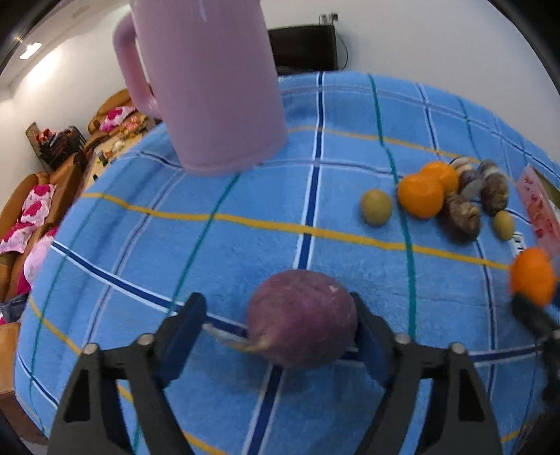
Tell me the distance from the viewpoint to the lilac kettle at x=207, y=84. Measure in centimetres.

From the viewpoint of this photo, the lilac kettle at x=207, y=84 is 13.9 centimetres away.

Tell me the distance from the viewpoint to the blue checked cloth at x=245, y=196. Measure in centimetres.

From the viewpoint of this photo, the blue checked cloth at x=245, y=196 is 18.4 centimetres away.

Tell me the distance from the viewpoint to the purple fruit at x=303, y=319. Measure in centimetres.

From the viewpoint of this photo, the purple fruit at x=303, y=319 is 7.5 centimetres away.

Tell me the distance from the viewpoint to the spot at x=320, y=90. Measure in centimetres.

From the viewpoint of this photo, the spot at x=320, y=90 is 24.2 centimetres away.

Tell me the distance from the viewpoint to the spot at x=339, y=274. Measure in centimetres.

From the viewpoint of this photo, the spot at x=339, y=274 is 13.1 centimetres away.

